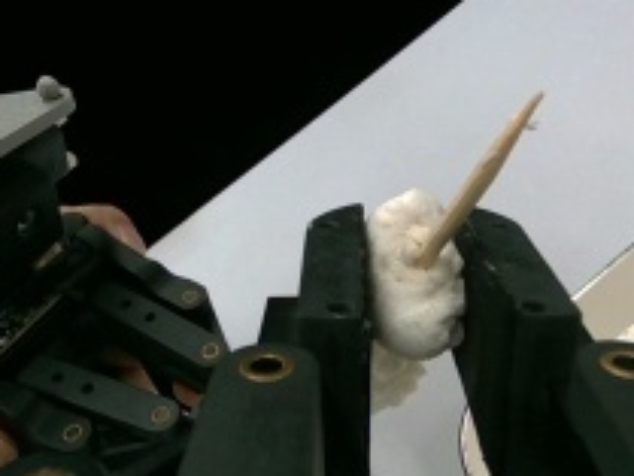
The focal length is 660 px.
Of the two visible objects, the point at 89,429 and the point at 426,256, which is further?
the point at 89,429

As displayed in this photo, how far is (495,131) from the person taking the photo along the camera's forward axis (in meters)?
0.33

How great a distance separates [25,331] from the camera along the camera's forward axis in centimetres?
18.7

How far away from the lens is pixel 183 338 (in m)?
0.20

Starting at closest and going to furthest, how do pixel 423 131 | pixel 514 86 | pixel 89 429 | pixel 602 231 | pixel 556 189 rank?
pixel 89 429
pixel 602 231
pixel 556 189
pixel 514 86
pixel 423 131

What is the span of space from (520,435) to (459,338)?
0.063ft

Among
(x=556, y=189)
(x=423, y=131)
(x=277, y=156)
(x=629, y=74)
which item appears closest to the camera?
(x=556, y=189)

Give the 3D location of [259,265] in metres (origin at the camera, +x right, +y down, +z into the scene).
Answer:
(-0.032, 0.016, 0.383)

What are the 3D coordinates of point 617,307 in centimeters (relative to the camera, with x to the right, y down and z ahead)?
(8.9, 2.1, 19.0)

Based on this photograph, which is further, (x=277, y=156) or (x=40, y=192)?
(x=277, y=156)

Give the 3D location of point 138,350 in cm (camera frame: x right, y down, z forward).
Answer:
(-5.2, 3.3, 19.7)

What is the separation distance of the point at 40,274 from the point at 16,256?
0.01m

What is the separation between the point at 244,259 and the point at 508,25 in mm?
224

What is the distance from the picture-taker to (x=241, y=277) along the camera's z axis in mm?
388

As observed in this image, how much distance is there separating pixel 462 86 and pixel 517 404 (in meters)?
0.34

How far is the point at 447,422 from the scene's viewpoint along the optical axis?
21.4 centimetres

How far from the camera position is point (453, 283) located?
0.10 metres

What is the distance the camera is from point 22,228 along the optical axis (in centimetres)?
18.2

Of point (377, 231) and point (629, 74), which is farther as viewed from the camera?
point (629, 74)

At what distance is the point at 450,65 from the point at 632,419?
0.40m

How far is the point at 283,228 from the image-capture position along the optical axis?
401 millimetres

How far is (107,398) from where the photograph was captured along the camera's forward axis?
0.617 feet

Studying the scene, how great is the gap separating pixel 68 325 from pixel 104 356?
0.01 m
